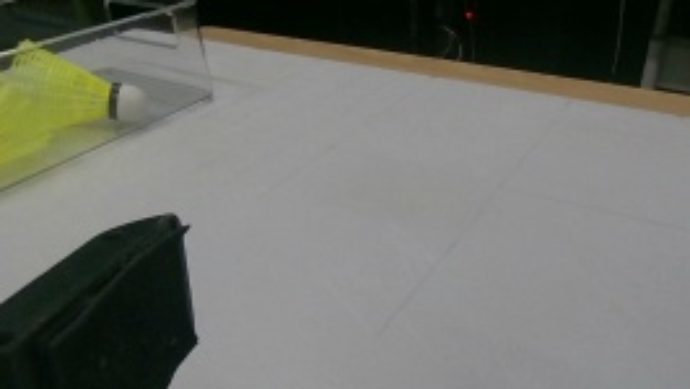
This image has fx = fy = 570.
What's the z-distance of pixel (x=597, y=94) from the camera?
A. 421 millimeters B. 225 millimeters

A.

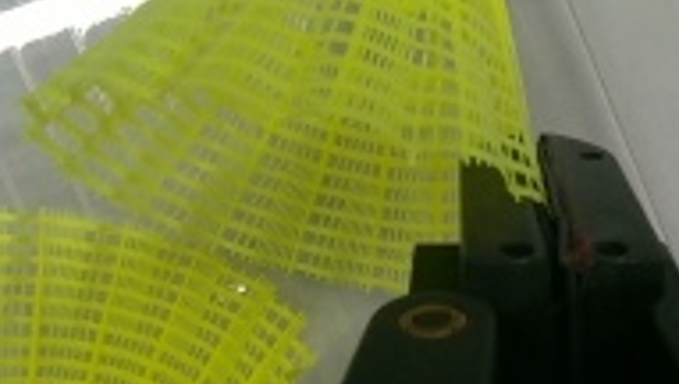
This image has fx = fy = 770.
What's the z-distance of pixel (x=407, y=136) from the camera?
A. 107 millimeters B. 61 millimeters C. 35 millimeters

A.

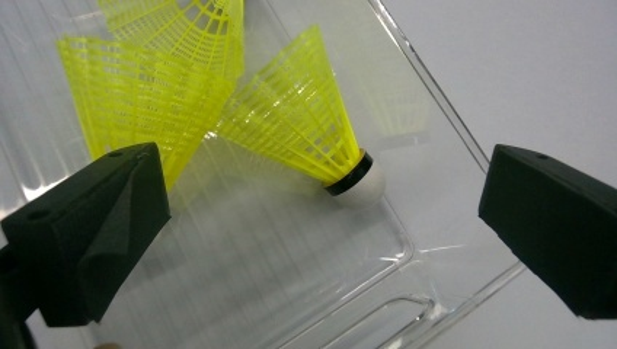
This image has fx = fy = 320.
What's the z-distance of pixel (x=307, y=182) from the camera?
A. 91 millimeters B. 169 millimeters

B.

